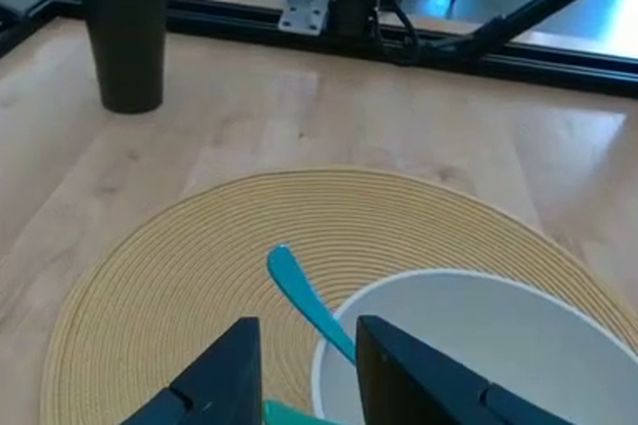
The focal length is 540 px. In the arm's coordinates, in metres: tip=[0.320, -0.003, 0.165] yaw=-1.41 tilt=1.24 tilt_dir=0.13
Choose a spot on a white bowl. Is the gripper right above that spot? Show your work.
White bowl: at (503, 327)
Spot straight below the gripper: below the picture
Offset right in the picture ≈ 0.124 m
Offset up in the picture ≈ 0.108 m
Picture right, in the arm's axes = (cos(yaw), sin(yaw)) = (cos(-1.41), sin(-1.41)) = (0.160, -0.987)
Picture up, in the arm's axes = (-sin(yaw), cos(yaw)) = (0.987, 0.160)
Move = offset right · picture right + offset up · picture up = 0.124 · (0.160, -0.987) + 0.108 · (0.987, 0.160) = (0.126, -0.105) m
Goal = tip + move = (0.320, -0.003) + (0.126, -0.105) = (0.446, -0.108) m
Length of the move = √(0.126² + (-0.105)²) = 0.164 m
Lined up (within 0.02 m)? 0.164 ≥ 0.02, so no
